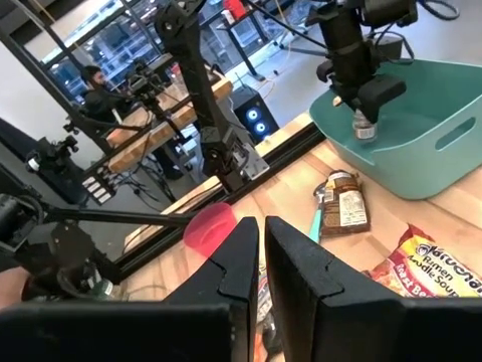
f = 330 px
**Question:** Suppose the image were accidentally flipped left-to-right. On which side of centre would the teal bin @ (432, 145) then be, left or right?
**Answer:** left

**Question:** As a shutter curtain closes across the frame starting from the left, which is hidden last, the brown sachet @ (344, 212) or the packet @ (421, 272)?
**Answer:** the packet

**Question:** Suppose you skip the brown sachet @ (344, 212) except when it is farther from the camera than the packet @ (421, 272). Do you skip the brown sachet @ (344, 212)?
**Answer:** no

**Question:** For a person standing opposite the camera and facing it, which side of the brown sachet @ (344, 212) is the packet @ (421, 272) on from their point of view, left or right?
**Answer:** left

